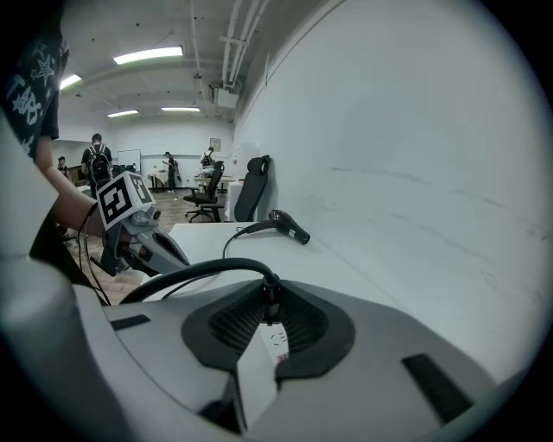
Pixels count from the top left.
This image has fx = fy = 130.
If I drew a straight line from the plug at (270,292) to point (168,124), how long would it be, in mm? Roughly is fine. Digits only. 6354
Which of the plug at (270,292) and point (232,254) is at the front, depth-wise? plug at (270,292)
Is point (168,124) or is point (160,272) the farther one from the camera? point (168,124)
